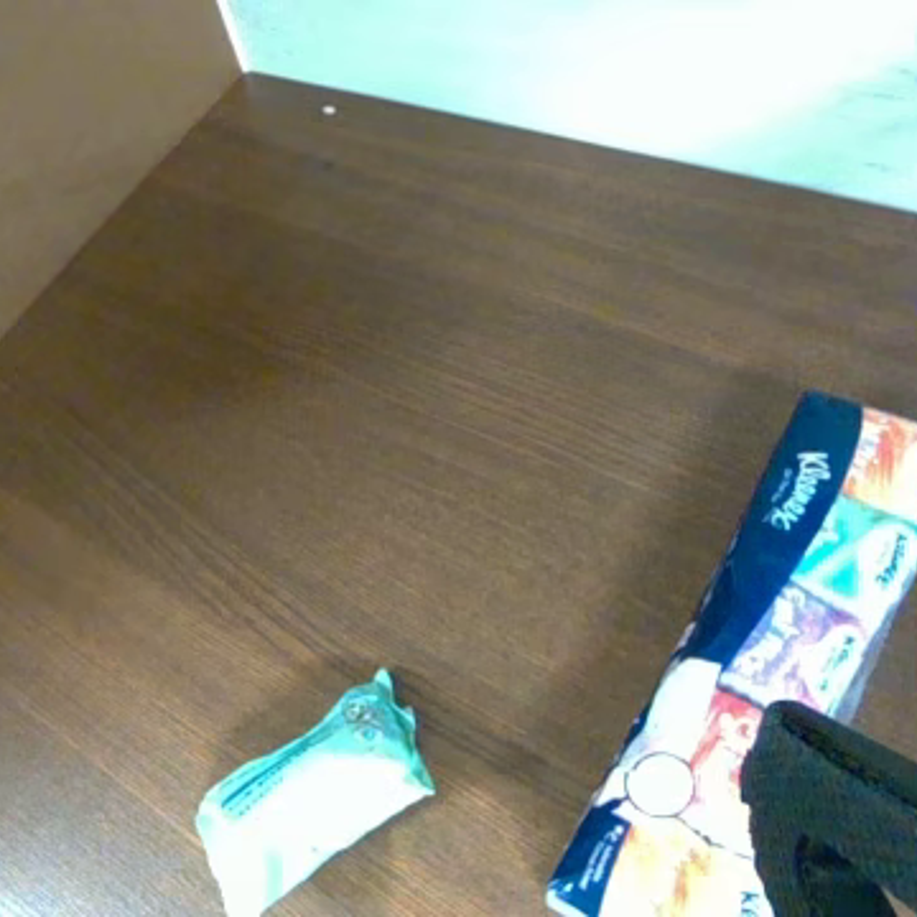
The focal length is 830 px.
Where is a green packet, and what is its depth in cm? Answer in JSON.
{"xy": [306, 798], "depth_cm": 37.2}
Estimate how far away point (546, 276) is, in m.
0.545
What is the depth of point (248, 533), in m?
0.498
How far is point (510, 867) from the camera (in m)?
0.375
